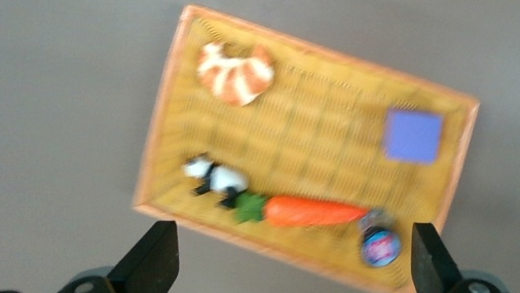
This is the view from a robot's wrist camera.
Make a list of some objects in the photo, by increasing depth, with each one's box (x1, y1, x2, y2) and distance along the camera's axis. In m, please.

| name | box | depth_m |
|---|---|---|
| small round jar | [359, 209, 401, 267] | 0.499 |
| purple square block | [384, 109, 443, 163] | 0.506 |
| toy croissant | [197, 42, 274, 106] | 0.527 |
| orange toy carrot | [236, 192, 369, 226] | 0.557 |
| panda figurine | [183, 154, 249, 208] | 0.562 |

